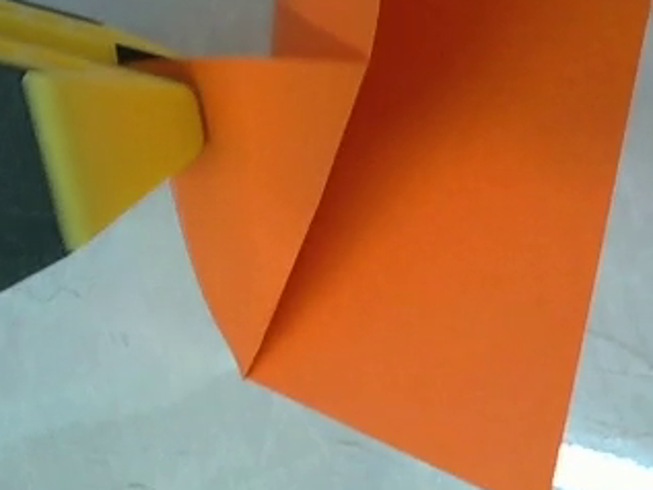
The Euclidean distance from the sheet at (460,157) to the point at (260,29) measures 7cm.
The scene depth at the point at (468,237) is 18cm.
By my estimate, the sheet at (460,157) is 18cm from the camera.
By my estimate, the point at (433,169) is 19cm from the camera.
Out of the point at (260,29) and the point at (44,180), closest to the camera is the point at (44,180).
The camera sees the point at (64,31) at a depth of 20cm.
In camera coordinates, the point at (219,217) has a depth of 20cm.
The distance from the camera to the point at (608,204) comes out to 16cm.
